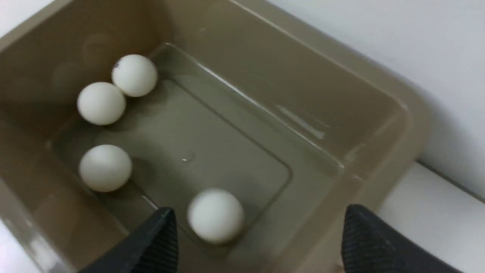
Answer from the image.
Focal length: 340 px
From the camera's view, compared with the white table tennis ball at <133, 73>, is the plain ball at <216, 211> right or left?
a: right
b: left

a

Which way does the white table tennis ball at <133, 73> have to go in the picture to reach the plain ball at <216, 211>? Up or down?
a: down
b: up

a

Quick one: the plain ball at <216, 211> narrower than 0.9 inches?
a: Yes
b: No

b

